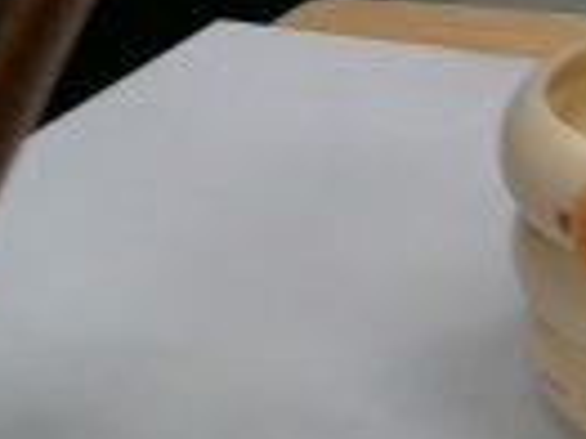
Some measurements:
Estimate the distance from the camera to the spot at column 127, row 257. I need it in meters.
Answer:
0.434 meters
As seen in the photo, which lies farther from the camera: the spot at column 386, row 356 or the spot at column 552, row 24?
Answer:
the spot at column 552, row 24
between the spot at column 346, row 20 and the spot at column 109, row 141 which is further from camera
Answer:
the spot at column 346, row 20
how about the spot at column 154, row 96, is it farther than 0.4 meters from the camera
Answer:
yes
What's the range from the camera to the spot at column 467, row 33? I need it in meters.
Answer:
0.593 meters
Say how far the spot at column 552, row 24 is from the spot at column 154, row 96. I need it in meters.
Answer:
0.239 meters
